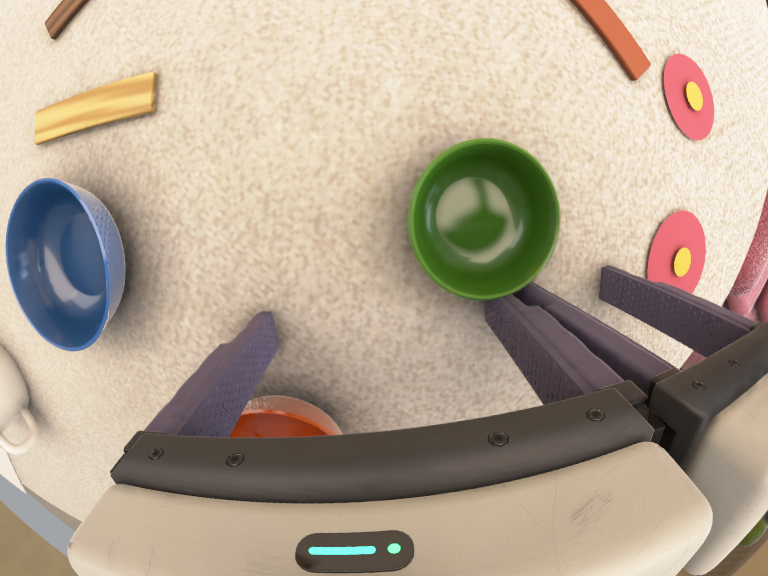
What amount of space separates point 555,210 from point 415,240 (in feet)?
0.251

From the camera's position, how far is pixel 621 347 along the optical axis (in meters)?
0.112

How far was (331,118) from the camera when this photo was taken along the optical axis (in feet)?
0.578

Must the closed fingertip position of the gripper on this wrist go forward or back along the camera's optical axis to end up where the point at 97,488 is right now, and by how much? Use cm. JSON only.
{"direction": "forward", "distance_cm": 4.9}

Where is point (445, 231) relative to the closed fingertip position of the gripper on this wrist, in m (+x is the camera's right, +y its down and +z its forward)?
(0.037, -0.048, -0.015)

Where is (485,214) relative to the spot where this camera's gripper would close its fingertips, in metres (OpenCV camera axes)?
(0.061, -0.059, -0.017)

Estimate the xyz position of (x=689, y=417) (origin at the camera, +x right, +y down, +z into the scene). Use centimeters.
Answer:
(7.7, 3.3, 6.0)

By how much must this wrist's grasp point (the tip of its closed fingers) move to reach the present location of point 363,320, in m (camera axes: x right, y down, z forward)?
(-0.009, 0.003, 0.005)

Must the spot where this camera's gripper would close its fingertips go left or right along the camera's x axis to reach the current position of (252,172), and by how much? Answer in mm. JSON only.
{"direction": "left", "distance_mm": 71}

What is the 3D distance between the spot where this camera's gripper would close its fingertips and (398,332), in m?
0.018

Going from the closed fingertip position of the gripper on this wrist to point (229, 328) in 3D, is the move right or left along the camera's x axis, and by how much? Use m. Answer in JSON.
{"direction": "left", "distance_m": 0.096}

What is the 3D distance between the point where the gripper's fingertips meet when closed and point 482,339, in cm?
7.1

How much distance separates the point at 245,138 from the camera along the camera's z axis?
17.6cm

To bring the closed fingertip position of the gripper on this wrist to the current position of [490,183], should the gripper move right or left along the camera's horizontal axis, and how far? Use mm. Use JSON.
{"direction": "right", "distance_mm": 63}

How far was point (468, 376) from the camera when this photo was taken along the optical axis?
23.0cm

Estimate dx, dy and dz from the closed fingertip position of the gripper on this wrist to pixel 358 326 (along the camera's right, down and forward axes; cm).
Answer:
(-1.2, 0.7, 0.6)

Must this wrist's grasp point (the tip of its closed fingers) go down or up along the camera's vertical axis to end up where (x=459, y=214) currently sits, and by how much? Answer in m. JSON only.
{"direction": "up", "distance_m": 0.058}

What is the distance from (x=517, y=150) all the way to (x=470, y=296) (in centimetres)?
7.8

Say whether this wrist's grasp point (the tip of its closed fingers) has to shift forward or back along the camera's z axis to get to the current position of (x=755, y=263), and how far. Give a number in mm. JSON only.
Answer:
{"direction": "forward", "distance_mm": 202}

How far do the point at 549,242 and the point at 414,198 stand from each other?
77mm
